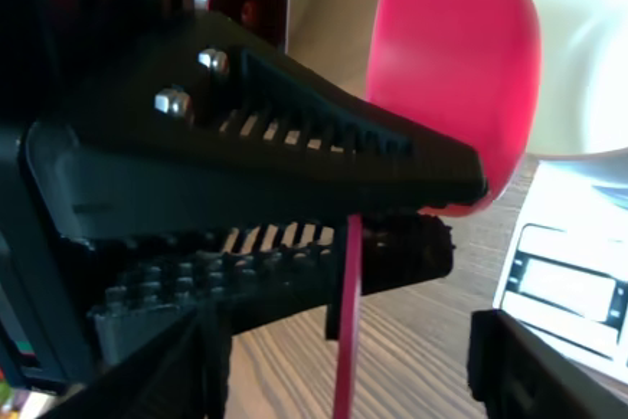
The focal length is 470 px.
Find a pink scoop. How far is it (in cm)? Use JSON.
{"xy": [455, 45], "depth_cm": 12.3}
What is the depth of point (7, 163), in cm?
7.0
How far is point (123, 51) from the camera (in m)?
0.094
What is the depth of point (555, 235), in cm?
25.9
